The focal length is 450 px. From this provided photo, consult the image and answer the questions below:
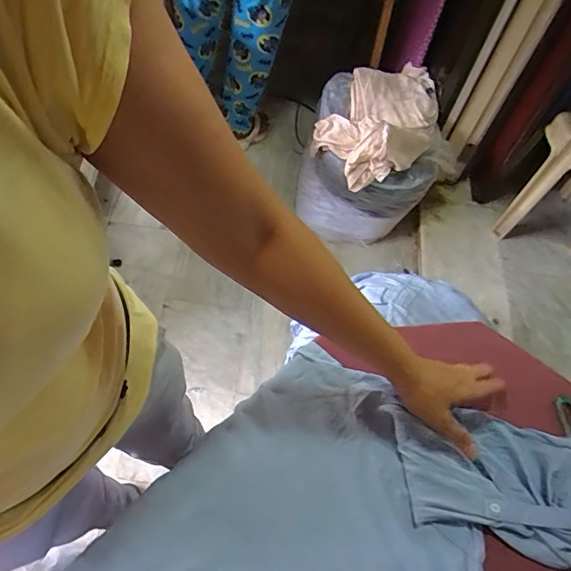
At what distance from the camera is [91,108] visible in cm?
23.0

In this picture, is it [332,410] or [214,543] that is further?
[332,410]

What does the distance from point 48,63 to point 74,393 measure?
0.824 feet

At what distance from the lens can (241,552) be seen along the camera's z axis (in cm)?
46.8

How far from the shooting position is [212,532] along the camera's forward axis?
0.48 meters

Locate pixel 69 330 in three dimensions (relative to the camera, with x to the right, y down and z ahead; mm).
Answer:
(-137, 29, 276)

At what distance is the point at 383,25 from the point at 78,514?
1.79 m

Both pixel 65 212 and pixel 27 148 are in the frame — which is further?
pixel 65 212

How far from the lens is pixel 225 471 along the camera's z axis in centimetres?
51.0

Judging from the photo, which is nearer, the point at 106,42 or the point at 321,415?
the point at 106,42

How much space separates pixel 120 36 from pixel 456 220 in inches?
67.68

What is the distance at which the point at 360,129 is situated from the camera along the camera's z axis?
148.5 cm

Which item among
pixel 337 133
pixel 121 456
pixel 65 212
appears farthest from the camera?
pixel 337 133

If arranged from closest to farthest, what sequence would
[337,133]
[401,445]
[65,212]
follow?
[65,212] → [401,445] → [337,133]

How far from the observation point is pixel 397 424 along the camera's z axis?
54.1 cm

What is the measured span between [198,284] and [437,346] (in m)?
1.06

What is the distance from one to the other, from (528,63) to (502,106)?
19.2 centimetres

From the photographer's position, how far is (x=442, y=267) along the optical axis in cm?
172.5

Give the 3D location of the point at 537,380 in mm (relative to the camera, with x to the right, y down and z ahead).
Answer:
(330, 126, 610)

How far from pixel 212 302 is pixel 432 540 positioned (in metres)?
1.17

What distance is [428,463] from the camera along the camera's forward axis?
0.52 m

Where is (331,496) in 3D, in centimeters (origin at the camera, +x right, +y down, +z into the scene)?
(5.0, 23.8, 50.8)

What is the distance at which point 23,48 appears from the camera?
19.9 centimetres
